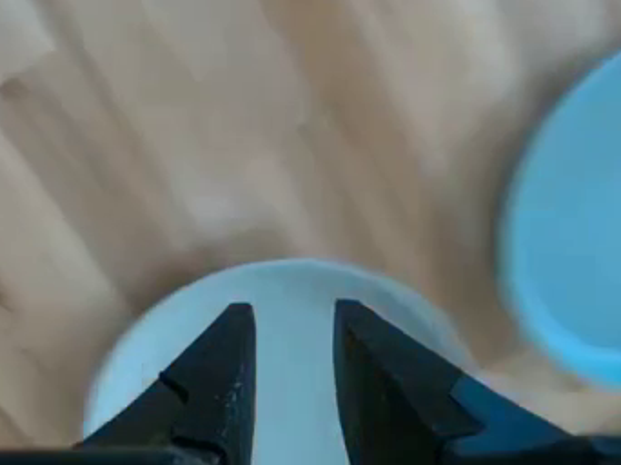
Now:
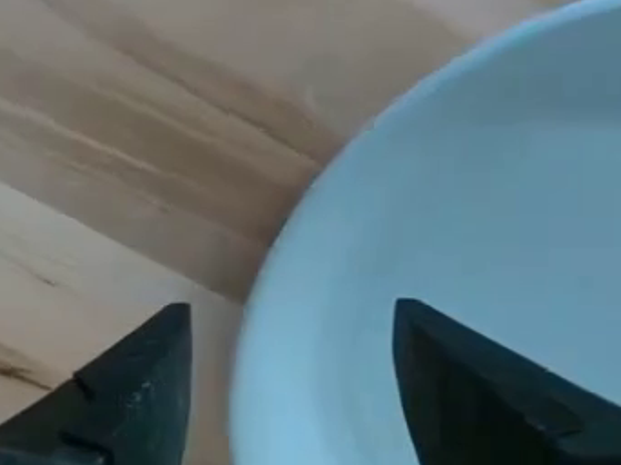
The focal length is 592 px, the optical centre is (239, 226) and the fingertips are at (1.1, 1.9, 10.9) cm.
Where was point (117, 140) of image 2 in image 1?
[119, 204]
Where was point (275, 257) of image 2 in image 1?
[167, 300]
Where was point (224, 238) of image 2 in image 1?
[143, 276]
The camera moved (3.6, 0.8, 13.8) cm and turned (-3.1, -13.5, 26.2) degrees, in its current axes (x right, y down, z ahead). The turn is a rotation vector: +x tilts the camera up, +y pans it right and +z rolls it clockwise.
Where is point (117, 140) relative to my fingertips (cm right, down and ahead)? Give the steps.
Same point in image 1: (119, 204)
Lens distortion: small
Without the rotation = (119, 204) rotated by (3.1, 13.5, -26.2) degrees = (251, 197)
Disparity in x = 251 − 117 = 134 px
Pixels from centre = 251 − 239 = 12 px
Depth = (focal length × move right − pixels from centre × move ahead) / disparity = (592 × 3.6 − 12 × 13.8) / 134 = (2131.2 − 165.6) / 134 = 1965.6 / 134 = 14.7 cm
Right of the camera = (x − centre x) × depth / focal length = (117 − 239) × 14.7 / 592 = -3.0 cm
Down from the camera = (y − centre y) × depth / focal length = (140 − 226) × 14.7 / 592 = -2.1 cm
Offset = (right, down, depth) − fingertips = (-3.0, -2.1, 14.7) − (1.1, 1.9, 10.9) = (-4.1, -4.0, 3.8) cm
If I closed now, would that point be between the fingertips? no
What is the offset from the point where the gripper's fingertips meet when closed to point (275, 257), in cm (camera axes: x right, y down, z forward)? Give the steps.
Same point in image 1: (167, 300)
Lens distortion: small
Without the rotation = (167, 300) rotated by (3.1, 13.5, -26.2) degrees = (335, 262)
Disparity in x = 335 − 275 = 60 px
Pixels from centre = 335 − 239 = 96 px
Depth = (focal length × move right − pixels from centre × move ahead) / disparity = (592 × 3.6 − 96 × 13.8) / 60 = (2131.2 − 1324.8) / 60 = 806.4 / 60 = 13.4 cm
Right of the camera = (x − centre x) × depth / focal length = (275 − 239) × 13.4 / 592 = 0.8 cm
Down from the camera = (y − centre y) × depth / focal length = (257 − 226) × 13.4 / 592 = 0.7 cm
Offset = (right, down, depth) − fingertips = (0.8, 0.7, 13.4) − (1.1, 1.9, 10.9) = (-0.3, -1.2, 2.5) cm
If I closed now, would that point be between the fingertips? no
